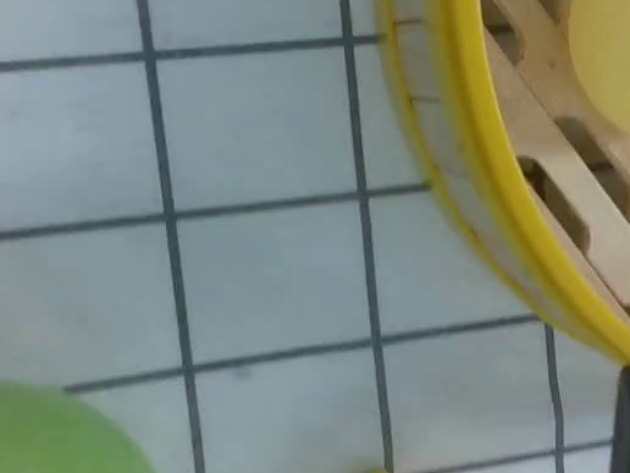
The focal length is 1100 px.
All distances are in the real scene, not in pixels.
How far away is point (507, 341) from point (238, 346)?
0.234 feet

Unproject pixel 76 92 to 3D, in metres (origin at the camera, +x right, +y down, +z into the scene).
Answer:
(-0.056, -0.034, 0.269)

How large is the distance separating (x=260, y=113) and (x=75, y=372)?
77 mm

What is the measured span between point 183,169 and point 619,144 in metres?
0.107

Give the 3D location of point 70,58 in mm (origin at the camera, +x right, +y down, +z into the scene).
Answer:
(-57, -42, 267)

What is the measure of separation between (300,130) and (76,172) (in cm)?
5.4

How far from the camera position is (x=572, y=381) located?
0.300m

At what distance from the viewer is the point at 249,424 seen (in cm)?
28.9

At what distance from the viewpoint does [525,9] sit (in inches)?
9.88

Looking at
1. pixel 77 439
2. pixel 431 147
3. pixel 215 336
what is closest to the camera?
pixel 77 439

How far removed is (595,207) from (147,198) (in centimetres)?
10.9

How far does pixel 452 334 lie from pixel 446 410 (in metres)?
0.021

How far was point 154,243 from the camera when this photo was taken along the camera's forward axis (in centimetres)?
27.7

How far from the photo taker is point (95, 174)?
0.894 feet

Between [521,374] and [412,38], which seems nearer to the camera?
[412,38]

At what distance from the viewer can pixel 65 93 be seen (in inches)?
10.56

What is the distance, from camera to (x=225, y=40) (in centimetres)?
27.1

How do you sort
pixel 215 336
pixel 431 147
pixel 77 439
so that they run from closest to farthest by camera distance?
1. pixel 77 439
2. pixel 431 147
3. pixel 215 336

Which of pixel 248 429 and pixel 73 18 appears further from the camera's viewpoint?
pixel 248 429

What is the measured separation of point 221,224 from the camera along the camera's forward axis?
279mm

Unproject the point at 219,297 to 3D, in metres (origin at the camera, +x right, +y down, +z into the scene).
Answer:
(-0.024, 0.015, 0.282)

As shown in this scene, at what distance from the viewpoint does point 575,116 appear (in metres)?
0.256
